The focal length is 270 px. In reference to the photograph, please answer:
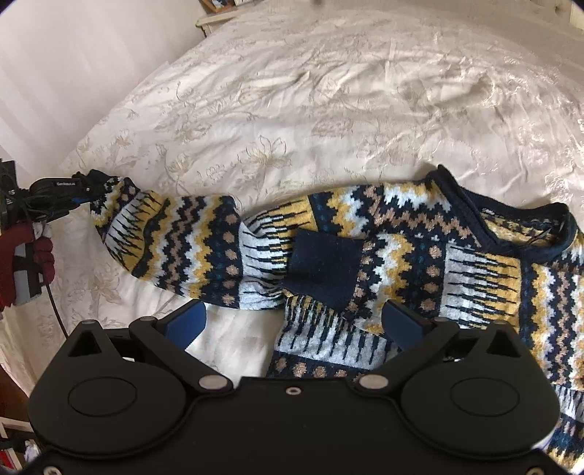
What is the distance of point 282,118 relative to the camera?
1.202 feet

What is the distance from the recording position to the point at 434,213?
240 millimetres

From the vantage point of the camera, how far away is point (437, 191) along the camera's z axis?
25.1cm

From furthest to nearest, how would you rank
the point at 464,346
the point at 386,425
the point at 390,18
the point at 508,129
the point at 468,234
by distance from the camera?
the point at 390,18 > the point at 508,129 > the point at 468,234 > the point at 464,346 > the point at 386,425

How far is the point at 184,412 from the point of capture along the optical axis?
45 millimetres

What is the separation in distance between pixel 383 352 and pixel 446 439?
17.9cm

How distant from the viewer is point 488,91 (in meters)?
0.33

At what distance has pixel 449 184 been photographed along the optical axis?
0.811 ft

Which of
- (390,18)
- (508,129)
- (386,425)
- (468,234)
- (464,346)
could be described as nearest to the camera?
(386,425)

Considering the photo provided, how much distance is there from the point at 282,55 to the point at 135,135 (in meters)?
0.34

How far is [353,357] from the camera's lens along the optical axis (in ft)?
0.67

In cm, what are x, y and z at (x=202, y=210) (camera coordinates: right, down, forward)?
(-10.4, -3.2, 29.1)

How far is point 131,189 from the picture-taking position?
346mm

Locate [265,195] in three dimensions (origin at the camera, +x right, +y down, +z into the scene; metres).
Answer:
(-0.034, -0.050, 0.303)

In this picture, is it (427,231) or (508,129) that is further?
(508,129)

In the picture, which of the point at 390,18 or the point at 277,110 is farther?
the point at 390,18

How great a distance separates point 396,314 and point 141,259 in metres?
0.30

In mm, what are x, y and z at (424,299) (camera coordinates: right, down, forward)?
(109, 50, 208)

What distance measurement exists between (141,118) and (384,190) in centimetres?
49.4

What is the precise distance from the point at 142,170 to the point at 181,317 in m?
0.37

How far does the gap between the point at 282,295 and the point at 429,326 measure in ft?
0.56

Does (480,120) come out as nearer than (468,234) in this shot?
No

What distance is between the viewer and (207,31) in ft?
4.08
